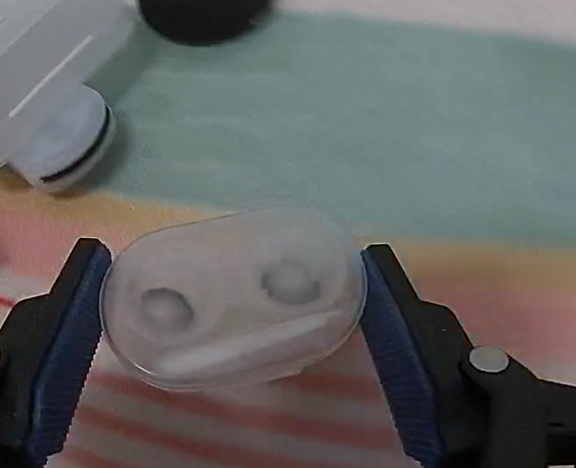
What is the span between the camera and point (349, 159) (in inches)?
6.51

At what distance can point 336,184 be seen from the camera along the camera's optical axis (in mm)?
163

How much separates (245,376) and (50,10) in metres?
0.126

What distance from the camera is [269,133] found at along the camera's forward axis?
171mm

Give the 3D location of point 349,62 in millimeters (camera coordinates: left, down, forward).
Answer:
(-22, -59, 180)

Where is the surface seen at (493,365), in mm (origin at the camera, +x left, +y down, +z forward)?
(-33, 22, 82)

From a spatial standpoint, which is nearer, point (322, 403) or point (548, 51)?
point (322, 403)

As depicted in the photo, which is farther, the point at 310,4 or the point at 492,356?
the point at 310,4

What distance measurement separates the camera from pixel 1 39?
15.0 cm

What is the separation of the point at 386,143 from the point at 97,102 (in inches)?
3.75

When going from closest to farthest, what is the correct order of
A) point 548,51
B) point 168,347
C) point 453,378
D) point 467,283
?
point 453,378 → point 168,347 → point 467,283 → point 548,51

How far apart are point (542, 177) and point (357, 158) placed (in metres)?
0.061

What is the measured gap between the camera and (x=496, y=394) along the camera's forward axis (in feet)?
0.251

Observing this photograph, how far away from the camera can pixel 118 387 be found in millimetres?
142

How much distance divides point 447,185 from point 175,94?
97 millimetres

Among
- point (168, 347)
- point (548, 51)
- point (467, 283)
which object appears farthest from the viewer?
point (548, 51)

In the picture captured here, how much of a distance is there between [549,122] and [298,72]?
8.9cm

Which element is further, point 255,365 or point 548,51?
point 548,51

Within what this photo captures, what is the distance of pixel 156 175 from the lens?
16.8 cm

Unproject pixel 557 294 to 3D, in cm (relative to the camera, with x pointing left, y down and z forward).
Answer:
(-7.8, 2.1, 14.3)

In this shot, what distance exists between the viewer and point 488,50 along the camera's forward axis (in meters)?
0.179

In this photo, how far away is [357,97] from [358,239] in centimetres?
5.0

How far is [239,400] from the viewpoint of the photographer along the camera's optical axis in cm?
13.9
